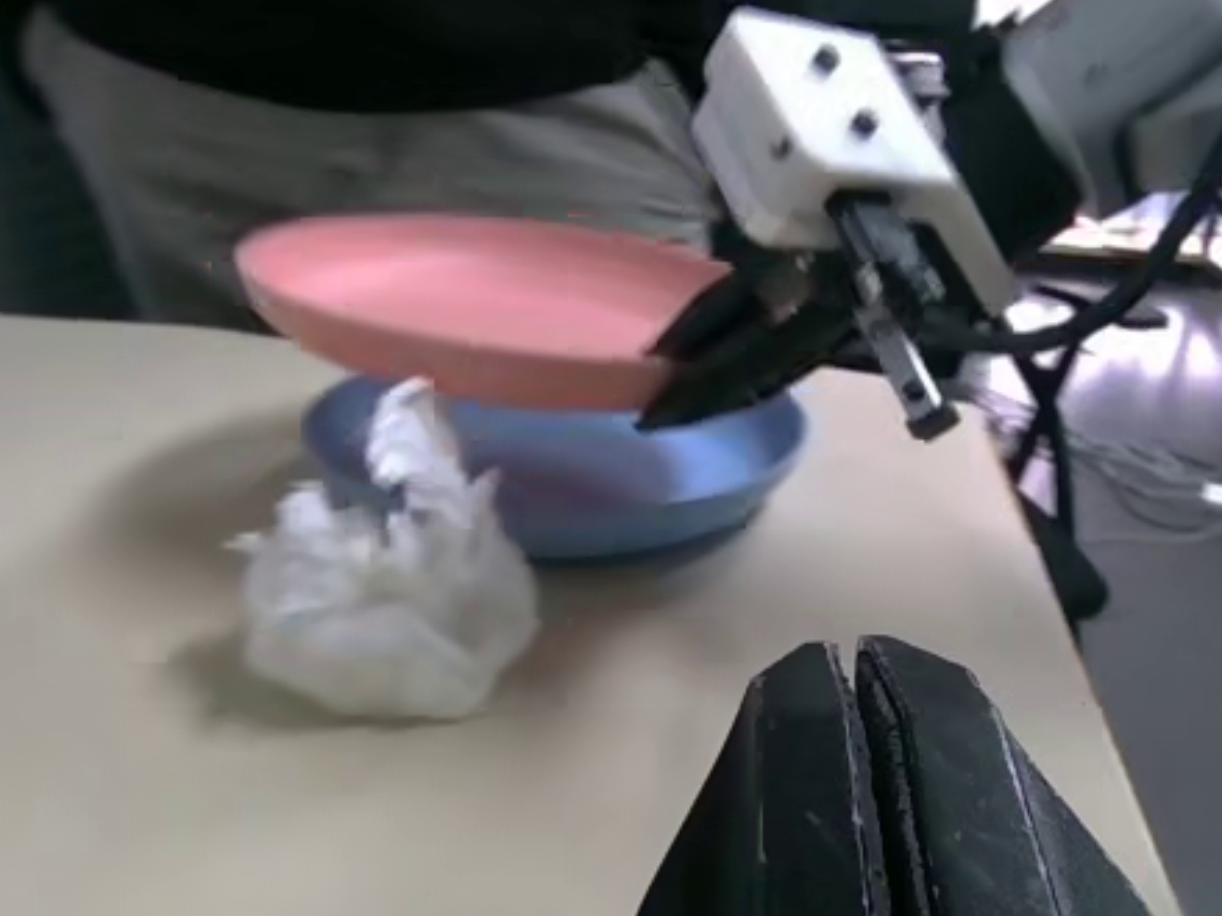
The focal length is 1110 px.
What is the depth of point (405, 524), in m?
0.29
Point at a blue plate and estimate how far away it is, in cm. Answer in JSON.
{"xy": [694, 496], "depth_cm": 37.3}
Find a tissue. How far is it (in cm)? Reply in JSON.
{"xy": [396, 613], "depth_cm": 28.6}
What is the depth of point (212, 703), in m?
0.30
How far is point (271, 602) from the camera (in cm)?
29.1
